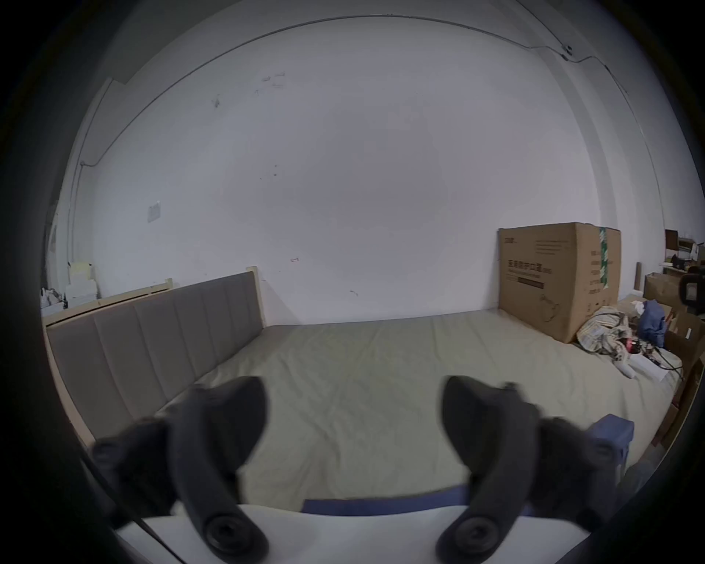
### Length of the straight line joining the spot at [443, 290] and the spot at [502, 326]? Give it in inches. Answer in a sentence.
The straight-line distance between the spot at [443, 290] and the spot at [502, 326] is 16.1 in.

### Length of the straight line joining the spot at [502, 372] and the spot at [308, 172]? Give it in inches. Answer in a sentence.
The straight-line distance between the spot at [502, 372] and the spot at [308, 172] is 52.2 in.

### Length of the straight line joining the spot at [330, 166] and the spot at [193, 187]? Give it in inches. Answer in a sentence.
The straight-line distance between the spot at [330, 166] and the spot at [193, 187] is 42.2 in.

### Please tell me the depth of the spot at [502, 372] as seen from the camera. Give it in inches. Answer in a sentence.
The spot at [502, 372] sits 20.0 in from the camera.

